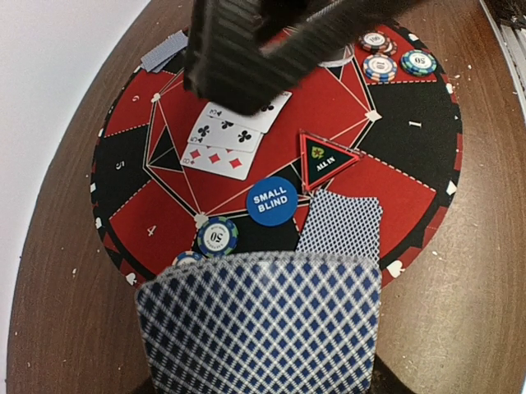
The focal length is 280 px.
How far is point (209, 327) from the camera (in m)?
0.063
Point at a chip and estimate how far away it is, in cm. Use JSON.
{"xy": [218, 234], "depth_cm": 25.4}
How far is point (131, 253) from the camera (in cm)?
27.9
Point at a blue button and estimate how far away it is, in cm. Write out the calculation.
Position in the image: (273, 197)
Opposite edges: (249, 213), (295, 190)
Size in the image = √((295 − 249)² + (213 − 190)²) = 51 px
Physical size ≈ 4.8 cm
Depth = focal length × physical size ÷ size in the image = 280 × 4.8 ÷ 51 = 26.4 cm
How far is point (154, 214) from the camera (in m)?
0.287
